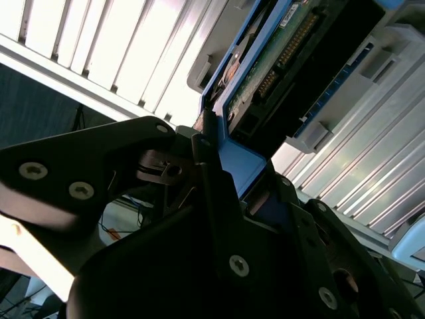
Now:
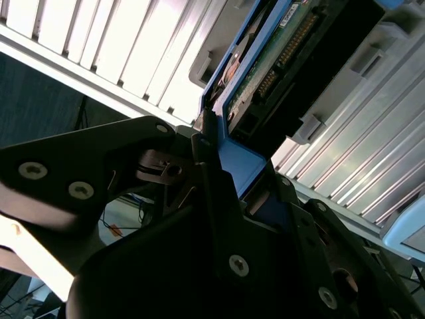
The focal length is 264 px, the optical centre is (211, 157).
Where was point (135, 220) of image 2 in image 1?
[133, 224]
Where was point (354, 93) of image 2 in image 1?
[364, 99]
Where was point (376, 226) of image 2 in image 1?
[384, 238]
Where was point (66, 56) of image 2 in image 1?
[55, 60]
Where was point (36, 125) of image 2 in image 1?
[33, 128]
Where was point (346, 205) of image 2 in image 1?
[353, 216]
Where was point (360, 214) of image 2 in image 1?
[368, 225]
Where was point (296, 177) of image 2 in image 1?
[301, 187]
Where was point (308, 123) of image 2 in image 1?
[314, 131]
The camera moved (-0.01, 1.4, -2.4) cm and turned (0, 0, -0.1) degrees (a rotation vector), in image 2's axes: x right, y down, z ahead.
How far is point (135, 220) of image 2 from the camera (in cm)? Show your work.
In image 1: (133, 224)
Lens distortion: small
Corrected for the turn = (133, 224) rotated by (0, 0, 0.1) degrees = (133, 224)
Shift in y = 224 - 220 = 4 px, too small to triangulate
Estimated depth: about 142.5 cm
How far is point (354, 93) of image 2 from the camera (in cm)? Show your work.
In image 1: (364, 99)
Lens distortion: small
Corrected for the turn = (364, 99) rotated by (0, 0, 0.1) degrees = (364, 99)
Shift in x = 364 - 354 = 10 px
Pixels from centre = 364 - 211 = 153 px
Depth = (focal length * move right - pixels from centre * move ahead) / shift = (264 * (-0.01) - 153 * (-2.4)) / 10 = (-2.64 - (-367.2)) / 10 = 364.56 / 10 = 36.5 cm
